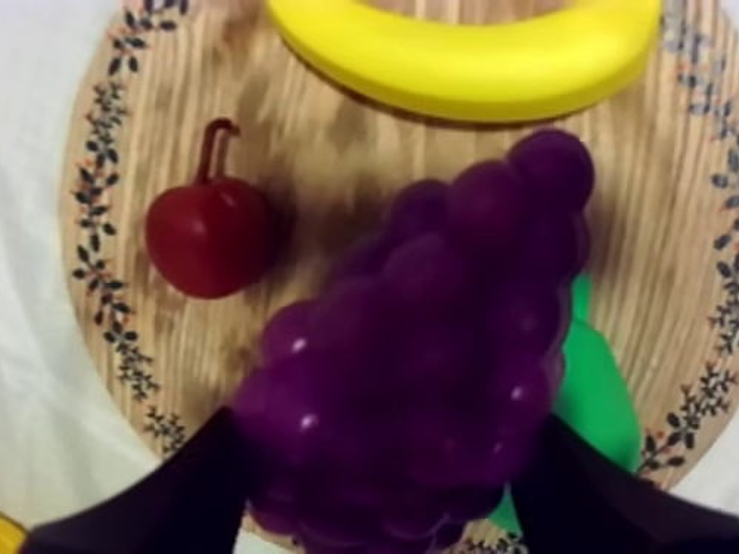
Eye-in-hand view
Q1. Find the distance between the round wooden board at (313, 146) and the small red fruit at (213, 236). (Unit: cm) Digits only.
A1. 6.0

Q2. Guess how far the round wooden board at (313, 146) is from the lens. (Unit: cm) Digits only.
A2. 23.4

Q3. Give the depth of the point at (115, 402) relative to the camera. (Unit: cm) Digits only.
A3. 27.2

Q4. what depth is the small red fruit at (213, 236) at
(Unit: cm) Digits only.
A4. 20.5

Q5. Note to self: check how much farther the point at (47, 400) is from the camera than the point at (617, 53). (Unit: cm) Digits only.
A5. 12.7

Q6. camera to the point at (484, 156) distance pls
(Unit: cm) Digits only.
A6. 22.1

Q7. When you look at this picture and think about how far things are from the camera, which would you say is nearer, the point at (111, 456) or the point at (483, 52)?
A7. point at (483, 52)

